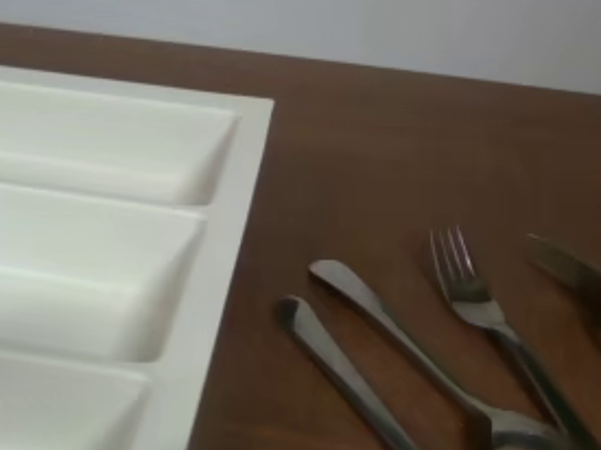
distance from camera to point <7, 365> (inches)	9.9
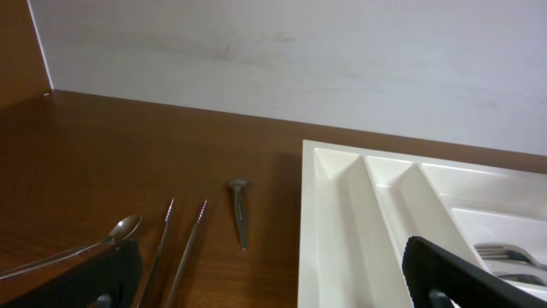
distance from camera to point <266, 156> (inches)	18.6
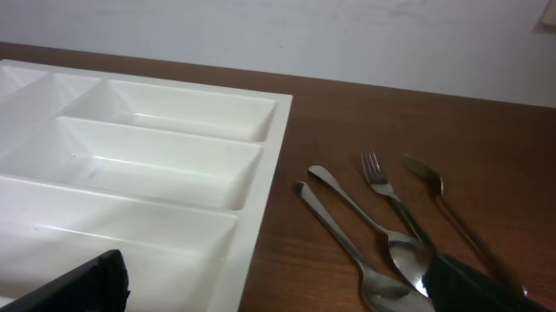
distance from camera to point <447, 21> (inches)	20.3
